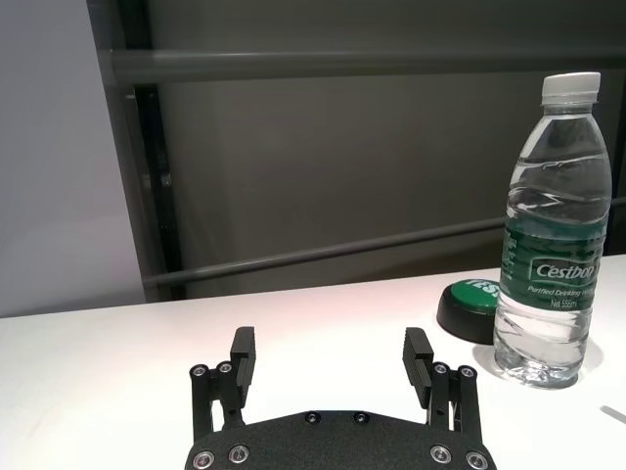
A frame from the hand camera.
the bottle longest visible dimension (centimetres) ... 22
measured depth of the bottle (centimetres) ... 24
